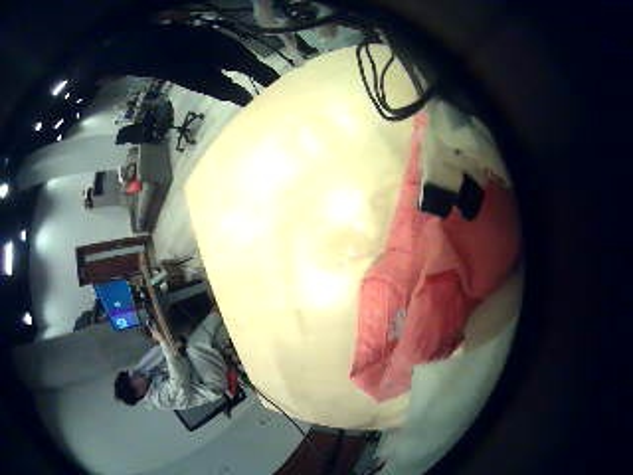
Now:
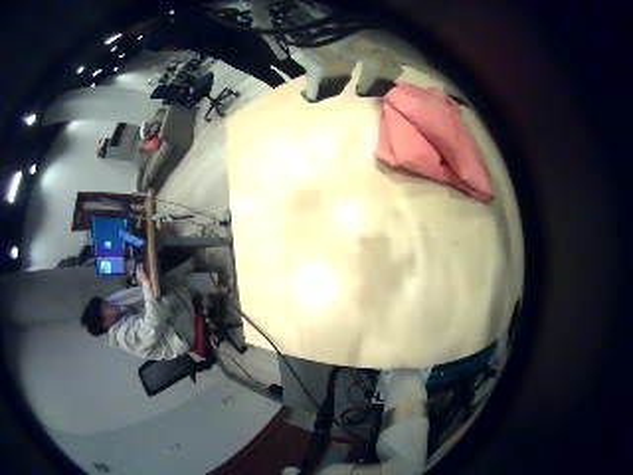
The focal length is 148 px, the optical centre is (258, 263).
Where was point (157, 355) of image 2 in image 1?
[193, 404]
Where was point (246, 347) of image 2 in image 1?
hidden
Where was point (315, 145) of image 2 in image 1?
[294, 246]
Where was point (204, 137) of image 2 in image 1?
[182, 168]
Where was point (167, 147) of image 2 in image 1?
[149, 186]
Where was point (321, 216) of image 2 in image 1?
[312, 340]
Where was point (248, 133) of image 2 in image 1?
[209, 211]
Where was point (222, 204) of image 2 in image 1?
hidden
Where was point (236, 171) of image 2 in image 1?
[211, 262]
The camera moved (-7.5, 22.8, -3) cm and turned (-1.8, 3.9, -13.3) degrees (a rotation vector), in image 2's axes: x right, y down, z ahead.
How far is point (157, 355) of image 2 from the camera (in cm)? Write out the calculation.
In image 1: (193, 404)
Lens distortion: too large to triangulate
Depth by eye ≈ 83.5 cm
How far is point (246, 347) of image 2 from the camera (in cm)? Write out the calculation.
In image 1: hidden, so can't triangulate
Depth by eye ≈ 146.2 cm
